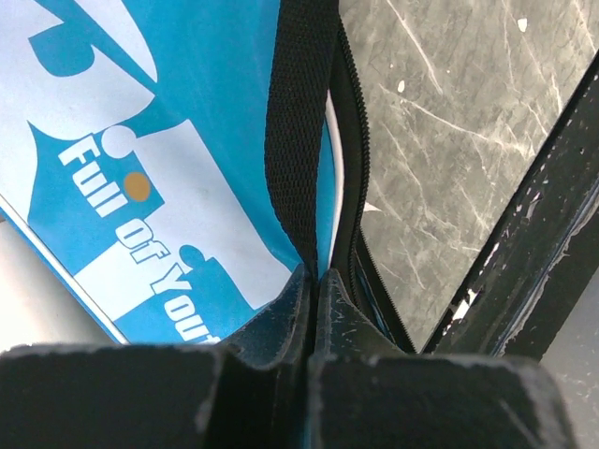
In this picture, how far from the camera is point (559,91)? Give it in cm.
Approx. 30.4 centimetres
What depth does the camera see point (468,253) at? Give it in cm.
Approx. 32.8 centimetres
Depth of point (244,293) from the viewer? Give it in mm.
Approx. 175 millimetres
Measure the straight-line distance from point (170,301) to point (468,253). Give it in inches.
Approx. 9.7 inches
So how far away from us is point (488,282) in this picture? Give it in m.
Approx. 0.338 metres
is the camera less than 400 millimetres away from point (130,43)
Yes
